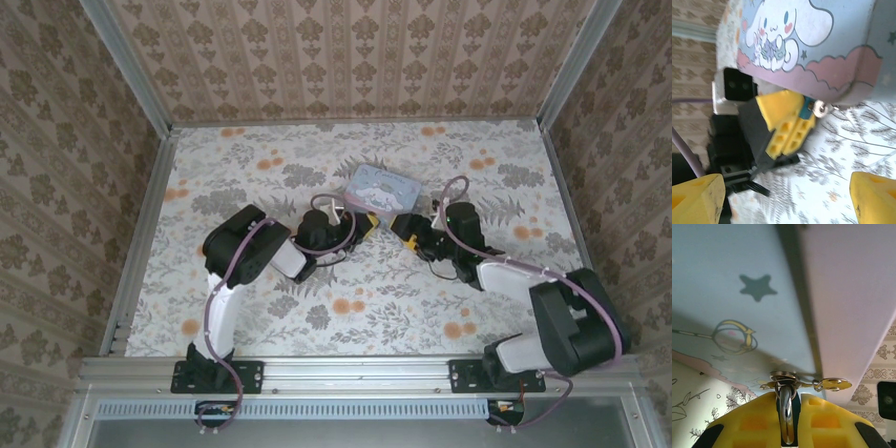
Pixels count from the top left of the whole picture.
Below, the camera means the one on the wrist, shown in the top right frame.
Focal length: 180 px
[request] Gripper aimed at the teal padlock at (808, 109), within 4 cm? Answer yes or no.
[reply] Yes
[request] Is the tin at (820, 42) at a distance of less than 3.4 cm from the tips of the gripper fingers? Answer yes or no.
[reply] No
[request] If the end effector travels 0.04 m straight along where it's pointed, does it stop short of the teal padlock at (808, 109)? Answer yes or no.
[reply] Yes
